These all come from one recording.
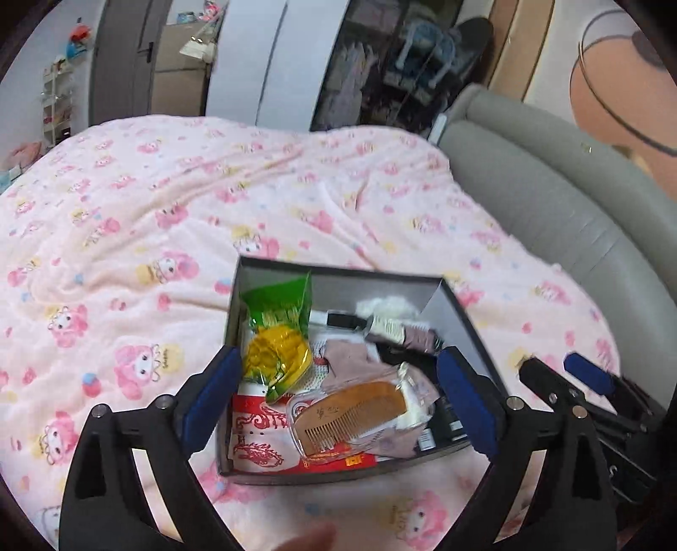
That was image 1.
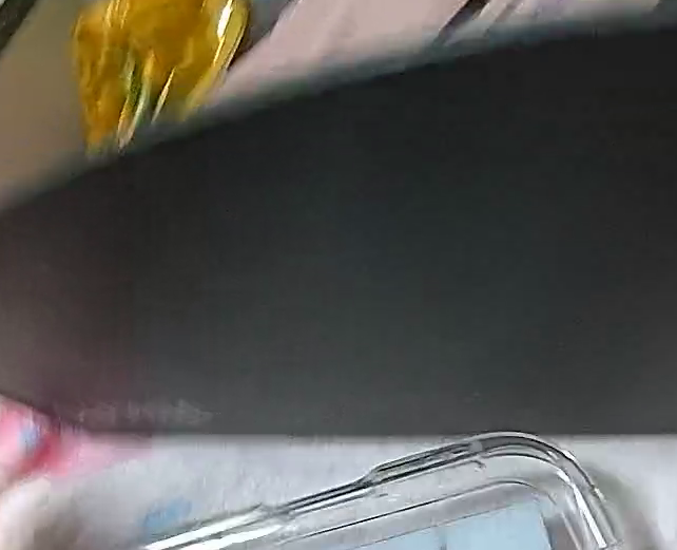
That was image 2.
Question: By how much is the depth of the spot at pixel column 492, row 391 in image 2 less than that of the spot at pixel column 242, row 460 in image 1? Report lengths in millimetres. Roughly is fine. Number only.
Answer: 62

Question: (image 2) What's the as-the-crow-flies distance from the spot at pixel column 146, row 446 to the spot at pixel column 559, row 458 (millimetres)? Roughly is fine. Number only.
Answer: 124

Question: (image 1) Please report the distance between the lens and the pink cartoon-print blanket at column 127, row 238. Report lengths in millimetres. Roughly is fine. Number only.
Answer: 349

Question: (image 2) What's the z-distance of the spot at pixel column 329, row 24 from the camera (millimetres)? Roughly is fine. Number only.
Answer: 173

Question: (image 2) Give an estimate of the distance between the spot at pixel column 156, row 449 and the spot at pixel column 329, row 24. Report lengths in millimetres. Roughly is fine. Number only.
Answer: 130

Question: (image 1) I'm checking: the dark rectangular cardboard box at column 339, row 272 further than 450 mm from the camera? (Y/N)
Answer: N

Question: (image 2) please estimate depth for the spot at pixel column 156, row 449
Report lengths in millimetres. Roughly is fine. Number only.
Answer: 187

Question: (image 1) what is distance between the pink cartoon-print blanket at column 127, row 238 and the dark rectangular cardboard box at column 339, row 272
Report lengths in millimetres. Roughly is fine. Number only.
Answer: 379

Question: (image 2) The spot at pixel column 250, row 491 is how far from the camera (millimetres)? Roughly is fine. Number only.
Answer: 162

